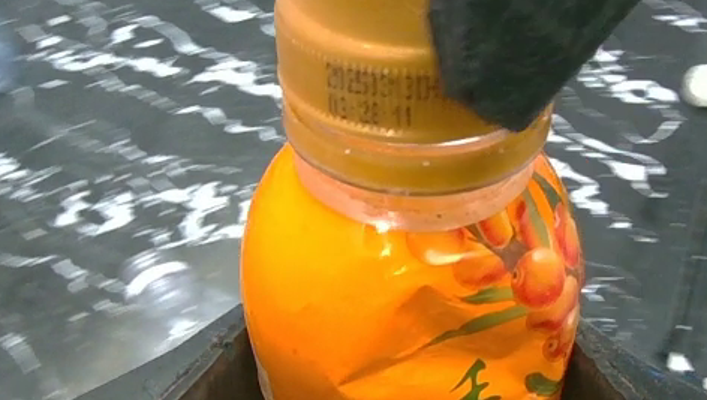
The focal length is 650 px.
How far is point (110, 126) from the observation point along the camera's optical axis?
0.449m

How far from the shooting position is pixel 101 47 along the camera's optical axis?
1.588ft

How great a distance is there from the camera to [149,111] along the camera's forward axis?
45.6 cm

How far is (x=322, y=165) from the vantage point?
0.296 ft

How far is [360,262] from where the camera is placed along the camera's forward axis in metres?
0.094

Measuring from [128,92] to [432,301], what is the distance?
0.414 meters

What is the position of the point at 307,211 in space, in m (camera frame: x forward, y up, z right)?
(0.100, -0.002, -0.007)

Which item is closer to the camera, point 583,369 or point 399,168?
point 399,168

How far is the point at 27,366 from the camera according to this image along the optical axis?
365mm

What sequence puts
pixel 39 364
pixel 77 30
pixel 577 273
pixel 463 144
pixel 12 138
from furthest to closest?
pixel 77 30, pixel 12 138, pixel 39 364, pixel 577 273, pixel 463 144

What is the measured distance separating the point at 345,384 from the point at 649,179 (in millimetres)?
399

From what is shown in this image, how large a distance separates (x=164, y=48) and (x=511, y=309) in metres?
0.436

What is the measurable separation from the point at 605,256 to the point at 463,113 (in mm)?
365

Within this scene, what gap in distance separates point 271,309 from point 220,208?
0.320 metres

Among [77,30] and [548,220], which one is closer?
[548,220]

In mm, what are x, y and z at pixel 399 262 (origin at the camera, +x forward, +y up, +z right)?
(93, -9, 7)

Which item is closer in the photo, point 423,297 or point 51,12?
point 423,297

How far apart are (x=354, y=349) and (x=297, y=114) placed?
37mm

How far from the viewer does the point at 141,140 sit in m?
0.444

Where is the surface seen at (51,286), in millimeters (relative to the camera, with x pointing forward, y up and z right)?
(389, -51, -173)

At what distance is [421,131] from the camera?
0.080 meters

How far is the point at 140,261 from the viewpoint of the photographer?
0.398m

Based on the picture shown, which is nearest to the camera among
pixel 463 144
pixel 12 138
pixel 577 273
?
pixel 463 144
